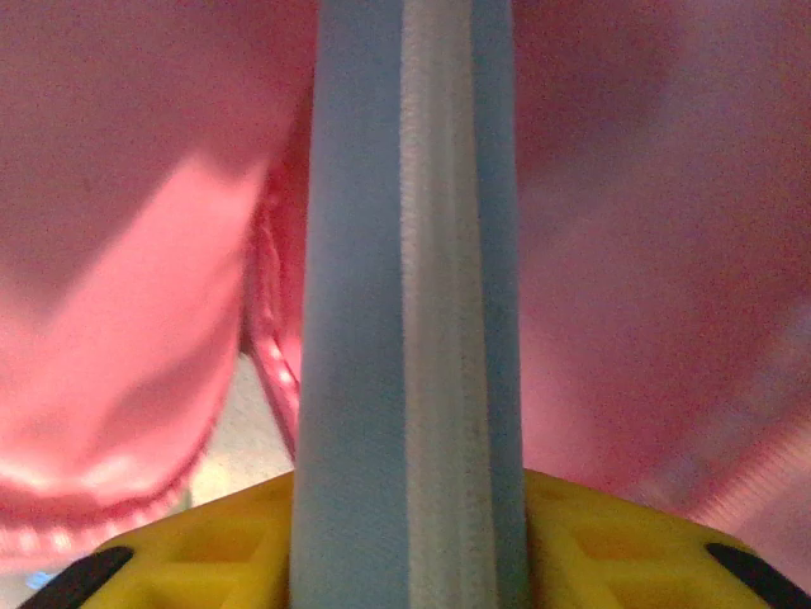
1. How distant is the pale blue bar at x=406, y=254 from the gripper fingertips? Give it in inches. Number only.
2.1
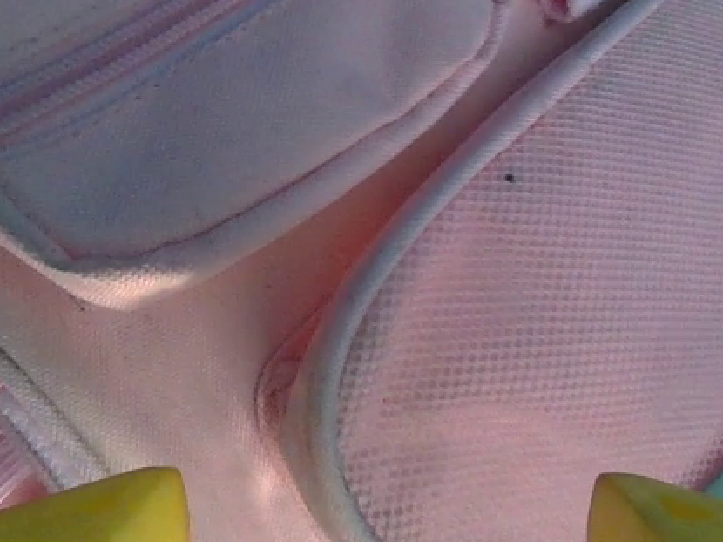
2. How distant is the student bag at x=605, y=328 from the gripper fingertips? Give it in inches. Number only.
2.8
